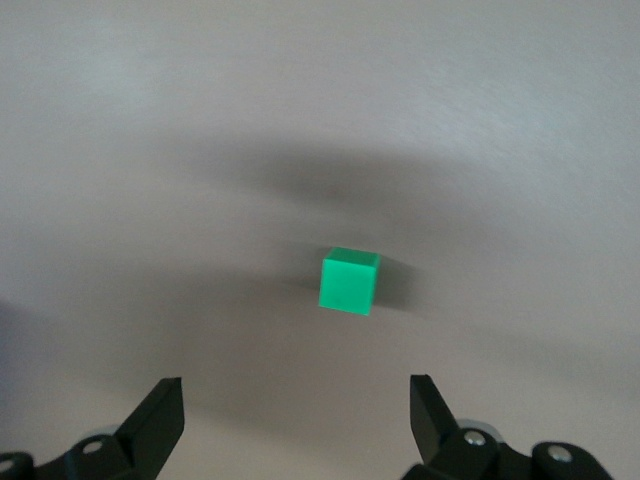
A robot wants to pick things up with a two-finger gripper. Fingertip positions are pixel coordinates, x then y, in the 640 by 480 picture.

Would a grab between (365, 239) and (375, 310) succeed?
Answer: Yes

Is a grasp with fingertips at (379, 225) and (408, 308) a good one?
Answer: No

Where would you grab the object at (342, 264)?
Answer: [[314, 268], [392, 283]]

